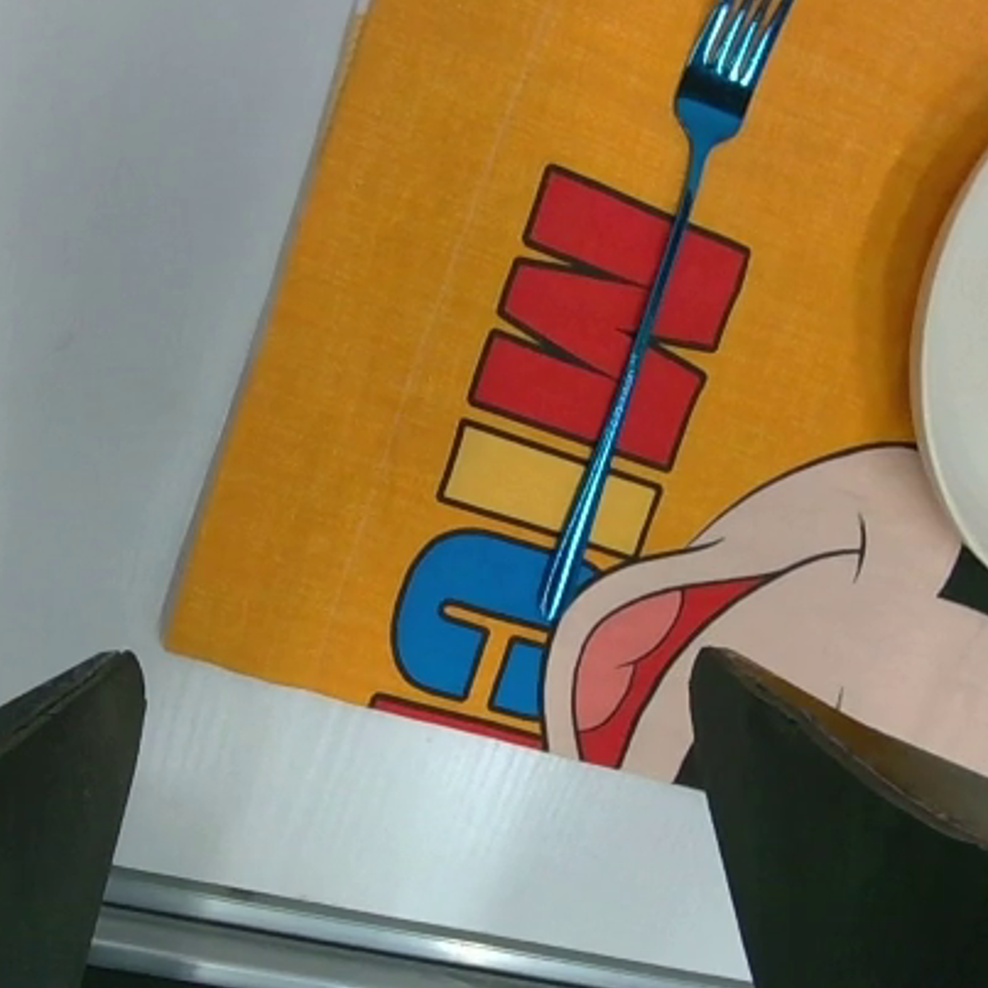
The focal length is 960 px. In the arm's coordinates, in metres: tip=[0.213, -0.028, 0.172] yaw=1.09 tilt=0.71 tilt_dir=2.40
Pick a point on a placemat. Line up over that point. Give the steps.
Placemat: pixel (501, 158)
Spot straight below the gripper: (311, 518)
Error right in the image ≈ 0.059 m
Error up in the image ≈ 0.107 m
Image right, in the arm's axes = (cos(yaw), sin(yaw)) = (cos(1.09), sin(1.09)) = (0.462, 0.887)
Image up, in the arm's axes = (-sin(yaw), cos(yaw)) = (-0.887, 0.462)
Move = error right · image right + error up · image up = 0.059 · (0.462, 0.887) + 0.107 · (-0.887, 0.462) = (-0.068, 0.102) m
New position = tip + move = (0.213, -0.028) + (-0.068, 0.102) = (0.145, 0.074) m
Distance to move = √((-0.068)² + 0.102²) = 0.123 m
Lined up already (within 0.02 m)? 0.123 ≥ 0.02, so no
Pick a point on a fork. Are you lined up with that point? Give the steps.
Fork: pixel (719, 82)
Spot straight below the gripper: (311, 518)
Error right in the image ≈ 0.127 m
Error up in the image ≈ 0.131 m
Image right, in the arm's axes = (cos(yaw), sin(yaw)) = (cos(1.09), sin(1.09)) = (0.462, 0.887)
Image up, in the arm's axes = (-sin(yaw), cos(yaw)) = (-0.887, 0.462)
Move = error right · image right + error up · image up = 0.127 · (0.462, 0.887) + 0.131 · (-0.887, 0.462) = (-0.058, 0.173) m
New position = tip + move = (0.213, -0.028) + (-0.058, 0.173) = (0.155, 0.145) m
Distance to move = √((-0.058)² + 0.173²) = 0.182 m
Lined up (within 0.02 m)? 0.182 ≥ 0.02, so no
